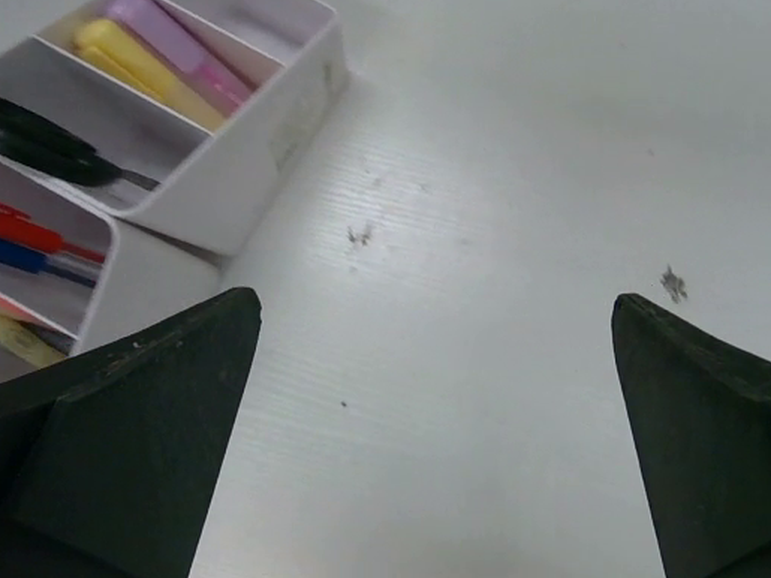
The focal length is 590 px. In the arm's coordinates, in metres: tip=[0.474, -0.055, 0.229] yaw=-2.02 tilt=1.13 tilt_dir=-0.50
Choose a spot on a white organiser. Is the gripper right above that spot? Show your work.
White organiser: pixel (274, 35)
Spot straight below the gripper: (408, 347)
Offset right in the picture ≈ -0.091 m
Offset up in the picture ≈ 0.195 m
Picture right, in the arm's axes = (cos(yaw), sin(yaw)) = (cos(-2.02), sin(-2.02)) = (-0.434, -0.901)
Picture up, in the arm's axes = (-sin(yaw), cos(yaw)) = (0.901, -0.434)
Move = offset right × picture right + offset up × picture up = -0.091 × (-0.434, -0.901) + 0.195 × (0.901, -0.434) = (0.215, -0.003) m
Goal = tip + move = (0.474, -0.055) + (0.215, -0.003) = (0.689, -0.058) m
Distance to move = √(0.215² + (-0.003)²) = 0.215 m
Lined up (within 0.02 m)? 0.215 ≥ 0.02, so no
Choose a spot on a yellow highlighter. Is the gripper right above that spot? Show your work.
Yellow highlighter: pixel (102, 42)
Spot straight below the gripper: (408, 347)
Offset right in the picture ≈ -0.146 m
Offset up in the picture ≈ 0.130 m
Picture right, in the arm's axes = (cos(yaw), sin(yaw)) = (cos(-2.02), sin(-2.02)) = (-0.434, -0.901)
Picture up, in the arm's axes = (-sin(yaw), cos(yaw)) = (0.901, -0.434)
Move = offset right × picture right + offset up × picture up = -0.146 × (-0.434, -0.901) + 0.130 × (0.901, -0.434) = (0.180, 0.075) m
Goal = tip + move = (0.474, -0.055) + (0.180, 0.075) = (0.654, 0.020) m
Distance to move = √(0.180² + 0.075²) = 0.195 m
Lined up (within 0.02 m)? 0.195 ≥ 0.02, so no
